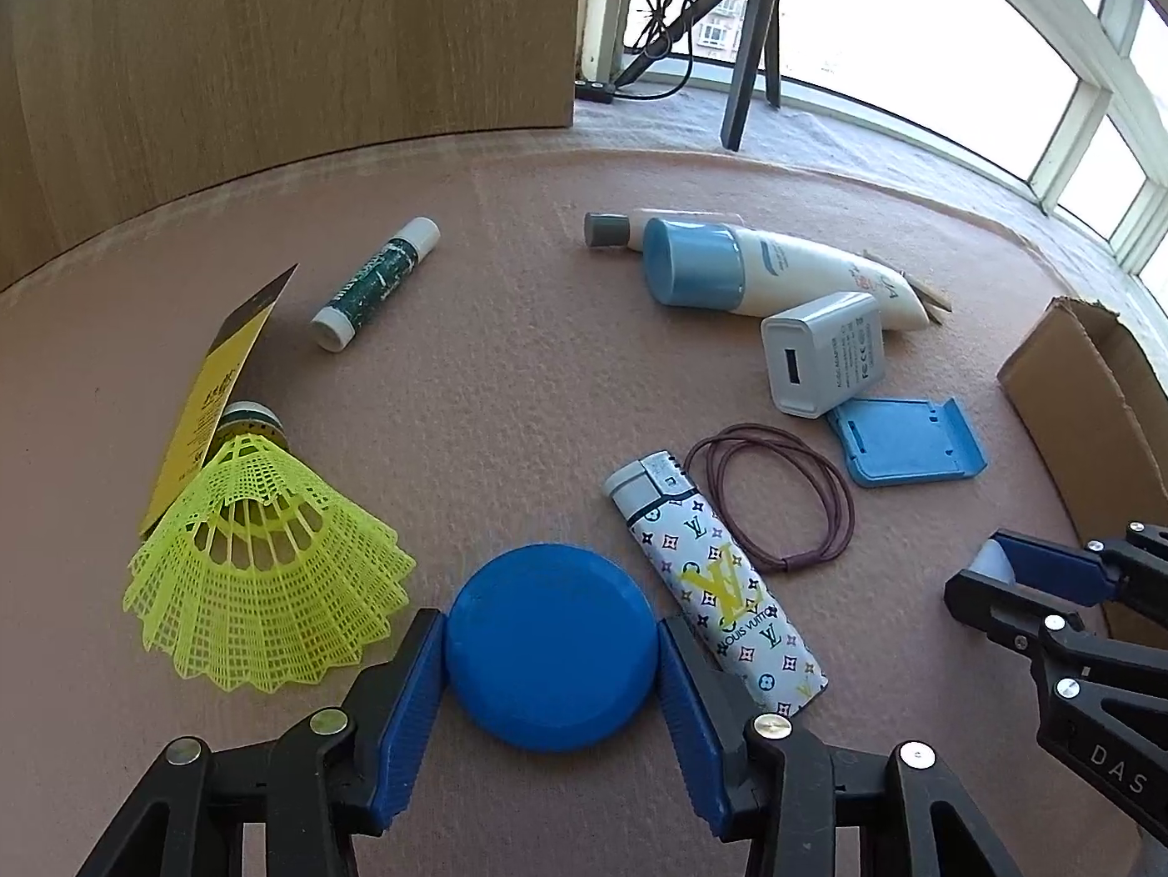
Measure the round blue lid at (550, 633) to the white charger at (823, 348), straight line.
[1] 0.123 m [2] 0.079 m
Answer: [1]
Check whether the round blue lid at (550, 633) measures more than 0.03 m from side to side.
[1] Yes [2] No
Answer: [1]
nearer the camera? the round blue lid at (550, 633) or the white charger
[1] the white charger [2] the round blue lid
Answer: [2]
